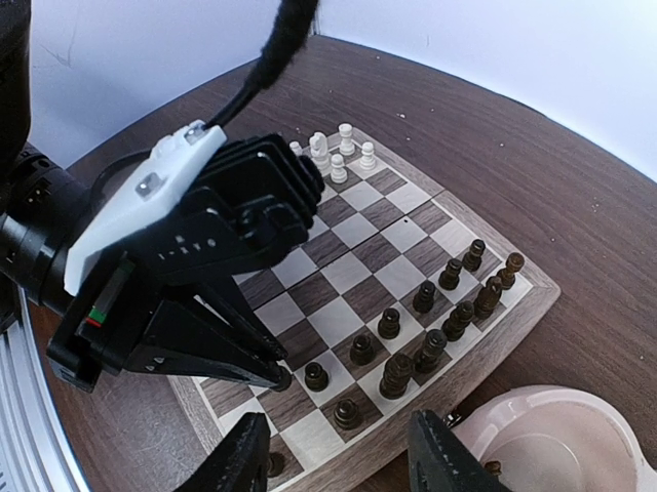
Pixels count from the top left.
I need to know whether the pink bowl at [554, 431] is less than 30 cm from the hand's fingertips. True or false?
True.
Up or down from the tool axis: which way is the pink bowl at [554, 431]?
Down.
